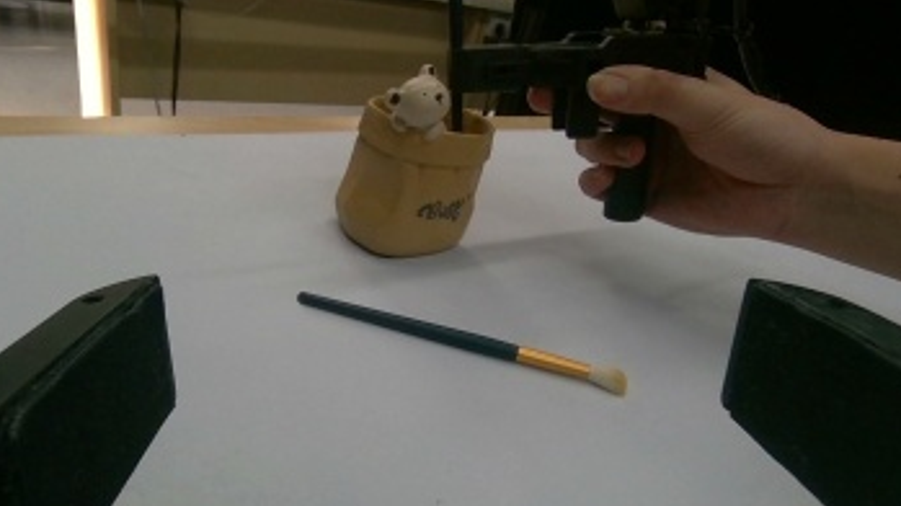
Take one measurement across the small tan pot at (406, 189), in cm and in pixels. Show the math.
True span ≈ 7.5 cm
Edges: (349, 160), (473, 197)
Span in the image = √((473 − 349)² + (197 − 160)²) = 129 px
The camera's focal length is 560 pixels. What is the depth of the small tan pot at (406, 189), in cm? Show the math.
Depth = focal length × true span ÷ span in the image = 560 × 7.5 ÷ 129 = 32.6 cm
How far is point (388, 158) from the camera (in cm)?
30.3
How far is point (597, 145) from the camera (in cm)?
33.2
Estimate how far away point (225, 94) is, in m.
1.575
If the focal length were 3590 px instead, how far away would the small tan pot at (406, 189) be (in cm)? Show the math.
Depth = focal length × true span ÷ span in the image = 3590 × 7.5 ÷ 129 = 208.7 cm
